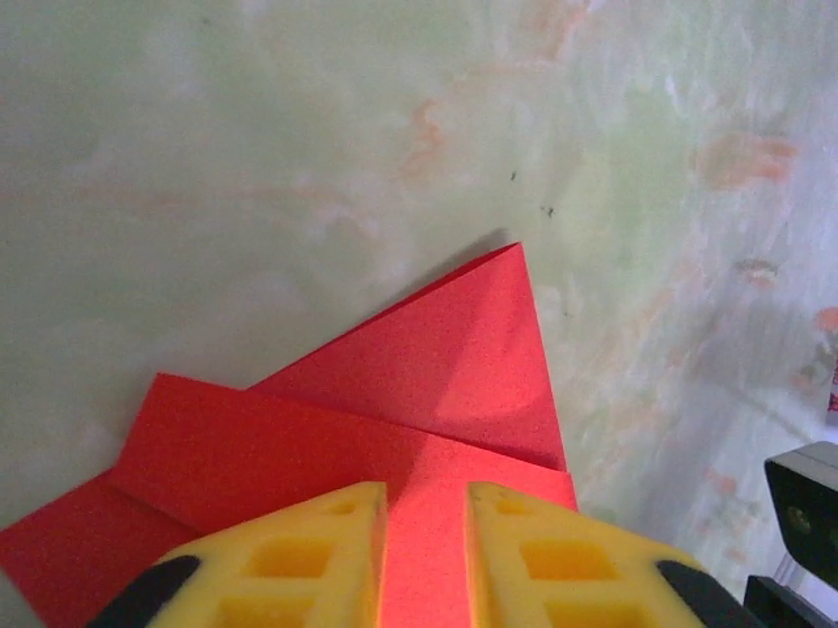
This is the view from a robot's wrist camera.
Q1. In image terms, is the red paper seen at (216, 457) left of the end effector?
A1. Yes

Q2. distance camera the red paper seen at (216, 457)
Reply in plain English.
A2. The depth of the red paper seen at (216, 457) is 3 inches.

